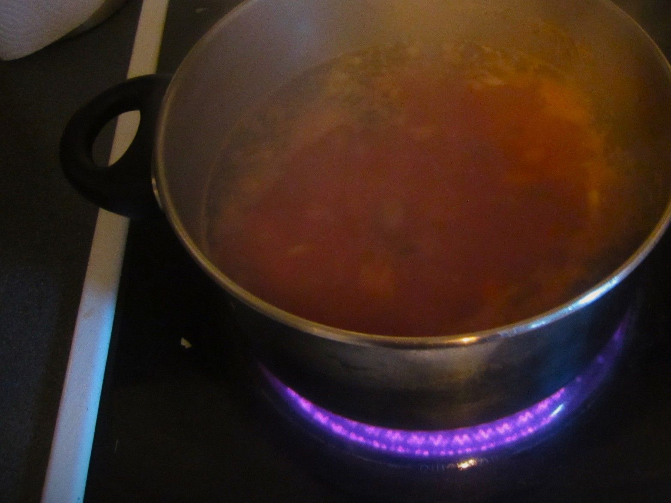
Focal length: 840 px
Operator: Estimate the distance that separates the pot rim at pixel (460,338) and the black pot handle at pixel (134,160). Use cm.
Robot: 19.9cm.
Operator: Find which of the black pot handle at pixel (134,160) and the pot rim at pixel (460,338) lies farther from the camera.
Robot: The black pot handle.
